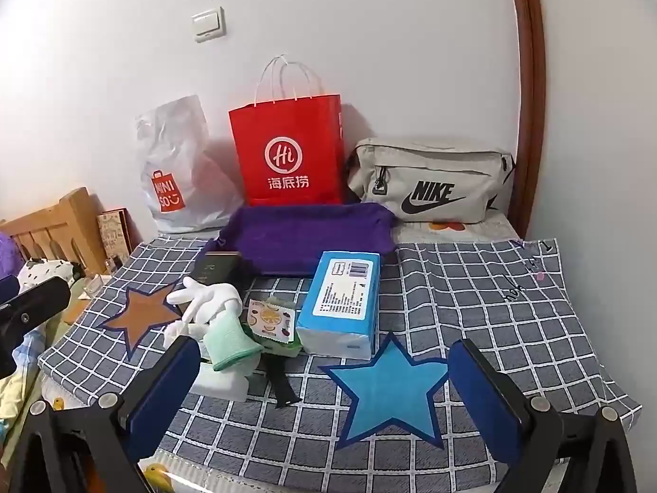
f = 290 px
Question: I'm about to grab the blue tissue pack. How wide is it?
Answer: 9.3 cm

Question: Of the blue tissue pack and the wooden headboard at (77, 237), which sits deeper in the scene?
Answer: the wooden headboard

Question: Length of the straight line joining the wooden headboard at (77, 237) and the blue tissue pack at (338, 314)?
Answer: 109.9 cm

